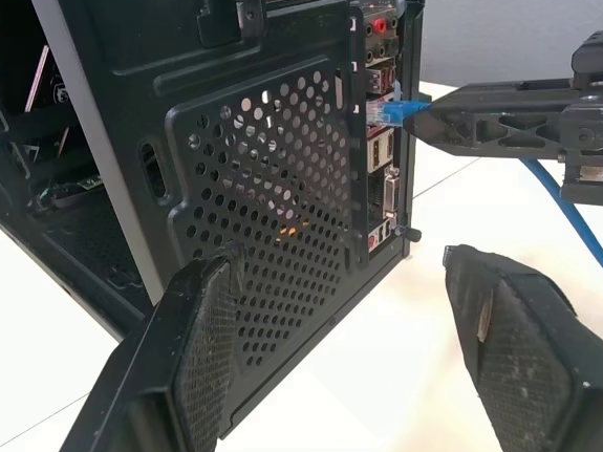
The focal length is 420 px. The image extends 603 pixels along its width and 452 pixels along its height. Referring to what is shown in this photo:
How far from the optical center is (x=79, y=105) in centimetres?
12.4

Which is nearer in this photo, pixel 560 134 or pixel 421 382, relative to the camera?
pixel 560 134

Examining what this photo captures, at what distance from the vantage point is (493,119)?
0.16 m

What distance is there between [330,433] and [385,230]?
13.2cm

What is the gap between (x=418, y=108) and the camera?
200mm

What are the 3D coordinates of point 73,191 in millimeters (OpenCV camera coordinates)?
(-239, -36, 437)

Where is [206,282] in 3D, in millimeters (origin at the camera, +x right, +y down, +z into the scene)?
(-18, 11, 79)

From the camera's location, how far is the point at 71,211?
16.63 inches

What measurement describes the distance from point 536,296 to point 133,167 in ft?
0.38

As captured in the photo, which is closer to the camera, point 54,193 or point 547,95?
point 547,95

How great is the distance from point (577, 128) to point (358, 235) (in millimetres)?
146

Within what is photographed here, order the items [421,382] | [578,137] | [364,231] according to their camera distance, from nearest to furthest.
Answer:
[578,137]
[421,382]
[364,231]

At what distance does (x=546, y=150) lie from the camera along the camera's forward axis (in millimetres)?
154

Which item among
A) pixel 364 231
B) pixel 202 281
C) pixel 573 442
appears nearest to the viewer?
pixel 573 442

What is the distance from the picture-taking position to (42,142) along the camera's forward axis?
423mm

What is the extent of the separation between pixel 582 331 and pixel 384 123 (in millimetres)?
170

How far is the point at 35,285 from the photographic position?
332 millimetres

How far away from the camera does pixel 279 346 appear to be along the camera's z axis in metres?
0.22

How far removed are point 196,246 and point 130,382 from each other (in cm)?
10.1

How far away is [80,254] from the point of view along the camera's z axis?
0.36 metres

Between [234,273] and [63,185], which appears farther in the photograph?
[63,185]

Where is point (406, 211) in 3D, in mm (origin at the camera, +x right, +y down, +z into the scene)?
(75, -10, 293)

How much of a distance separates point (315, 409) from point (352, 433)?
0.078 feet
